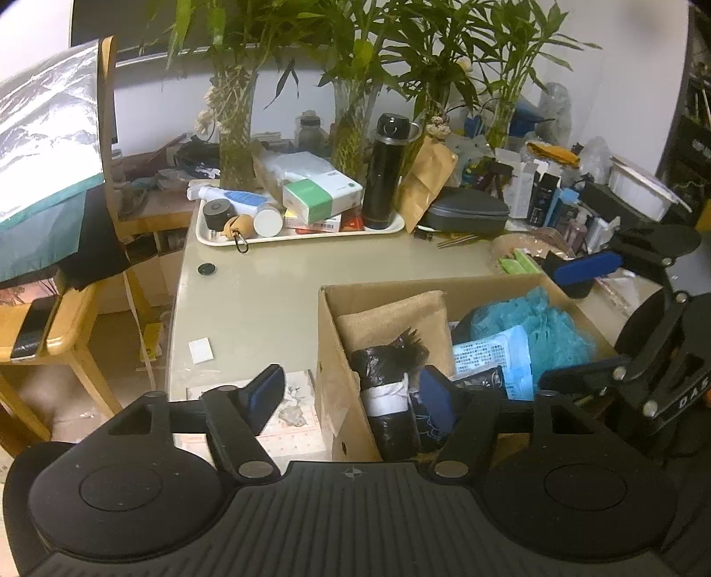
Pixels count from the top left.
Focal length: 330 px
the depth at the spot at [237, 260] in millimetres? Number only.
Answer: 549
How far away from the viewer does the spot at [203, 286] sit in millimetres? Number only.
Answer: 490
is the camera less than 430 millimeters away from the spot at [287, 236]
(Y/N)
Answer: N.
